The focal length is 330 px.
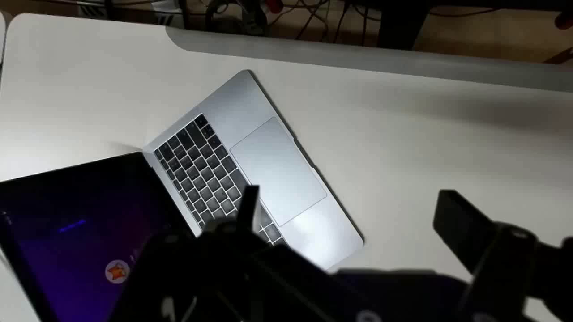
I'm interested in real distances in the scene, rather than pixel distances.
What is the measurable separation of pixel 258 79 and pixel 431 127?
243mm

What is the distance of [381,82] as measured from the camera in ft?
1.43

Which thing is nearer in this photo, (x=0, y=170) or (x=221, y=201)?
(x=221, y=201)

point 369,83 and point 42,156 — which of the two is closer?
point 369,83

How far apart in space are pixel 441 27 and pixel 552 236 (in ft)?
3.23

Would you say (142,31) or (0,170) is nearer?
(142,31)

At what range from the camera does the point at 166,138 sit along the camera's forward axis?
50.6 centimetres

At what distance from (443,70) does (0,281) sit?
80.7 centimetres

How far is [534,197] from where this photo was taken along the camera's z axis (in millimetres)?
399

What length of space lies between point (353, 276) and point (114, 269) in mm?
394

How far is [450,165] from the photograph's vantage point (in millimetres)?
419

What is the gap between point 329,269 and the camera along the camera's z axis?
455 mm

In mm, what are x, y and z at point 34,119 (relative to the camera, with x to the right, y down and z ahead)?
(-438, -75, 567)

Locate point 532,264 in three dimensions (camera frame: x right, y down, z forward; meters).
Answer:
(0.068, 0.029, 0.092)

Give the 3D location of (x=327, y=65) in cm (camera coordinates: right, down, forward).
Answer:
(5.4, -13.4, 45.1)

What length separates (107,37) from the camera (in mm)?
529

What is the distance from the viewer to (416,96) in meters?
0.43

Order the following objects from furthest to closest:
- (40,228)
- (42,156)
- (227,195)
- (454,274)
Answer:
(42,156) > (227,195) > (454,274) > (40,228)

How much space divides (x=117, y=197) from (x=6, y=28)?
41.6 cm

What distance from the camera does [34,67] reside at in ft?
1.85

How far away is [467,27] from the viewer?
1150 millimetres

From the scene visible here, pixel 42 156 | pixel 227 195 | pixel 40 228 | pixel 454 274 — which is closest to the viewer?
pixel 40 228

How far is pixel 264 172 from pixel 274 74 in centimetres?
14.1
